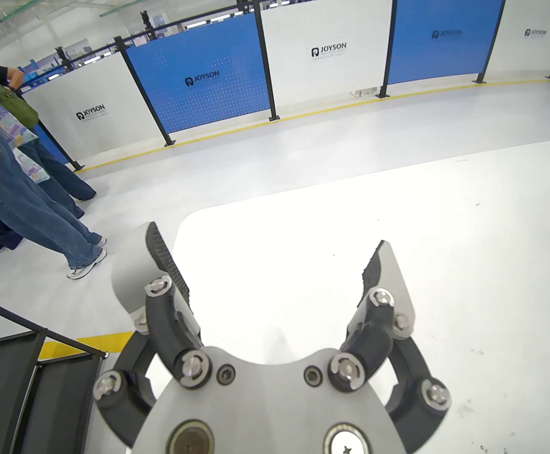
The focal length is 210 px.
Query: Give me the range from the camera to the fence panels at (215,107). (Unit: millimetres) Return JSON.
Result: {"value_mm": 2512}
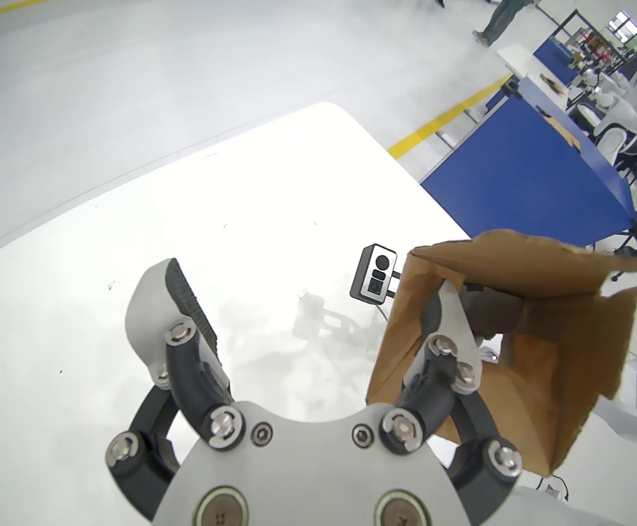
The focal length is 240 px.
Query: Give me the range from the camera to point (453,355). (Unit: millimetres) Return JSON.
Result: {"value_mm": 81}
